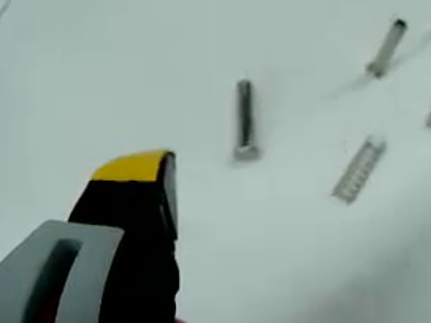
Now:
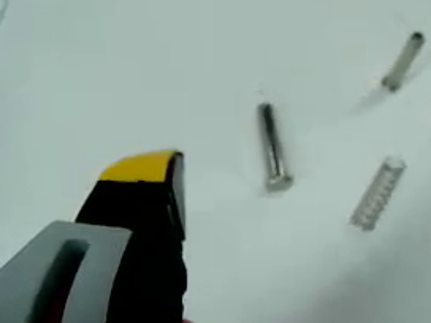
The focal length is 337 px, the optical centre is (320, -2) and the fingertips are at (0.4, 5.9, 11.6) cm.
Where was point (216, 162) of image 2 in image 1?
[196, 140]
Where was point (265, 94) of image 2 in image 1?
[250, 73]
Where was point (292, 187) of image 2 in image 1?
[264, 157]
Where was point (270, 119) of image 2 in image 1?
[248, 95]
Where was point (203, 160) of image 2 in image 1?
[185, 141]
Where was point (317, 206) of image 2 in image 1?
[294, 177]
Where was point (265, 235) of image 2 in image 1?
[244, 201]
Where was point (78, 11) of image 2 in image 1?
out of view
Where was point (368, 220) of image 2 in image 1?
[349, 194]
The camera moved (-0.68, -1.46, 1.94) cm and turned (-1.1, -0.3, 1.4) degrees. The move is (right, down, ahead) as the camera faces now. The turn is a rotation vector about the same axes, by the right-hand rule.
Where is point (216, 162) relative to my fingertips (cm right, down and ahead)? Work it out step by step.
Match in image 1: (196, 140)
Lens distortion: too large to triangulate
Depth ~ 18.8 cm
Right of the camera ~ -6.6 cm
Down from the camera ~ 10.4 cm
Offset = (right, down, depth) - fingertips = (-6.6, 10.4, 18.8) - (0.4, 5.9, 11.6) = (-7.0, 4.5, 7.2) cm
Between the fingers? no
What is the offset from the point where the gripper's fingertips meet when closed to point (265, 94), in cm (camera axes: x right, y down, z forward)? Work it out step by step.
Match in image 1: (250, 73)
Lens distortion: small
Without the rotation = (250, 73) rotated by (1.1, 0.3, -1.4) degrees = (254, 68)
Parallax in y = 68 - 94 = -26 px
Pixels from centre = 68 - (-2) = 70 px
Depth = (focal length * move down - pixels from centre * move ahead) / parallax = (337 * (-1.46) - 70 * 1.94) / (-26) = (-492.02 - 135.8) / (-26) = -627.82 / (-26) = 24.1 cm
Right of the camera ~ -4.1 cm
Down from the camera ~ 7.2 cm
Offset = (right, down, depth) - fingertips = (-4.1, 7.2, 24.1) - (0.4, 5.9, 11.6) = (-4.5, 1.3, 12.5) cm
Between the fingers? no
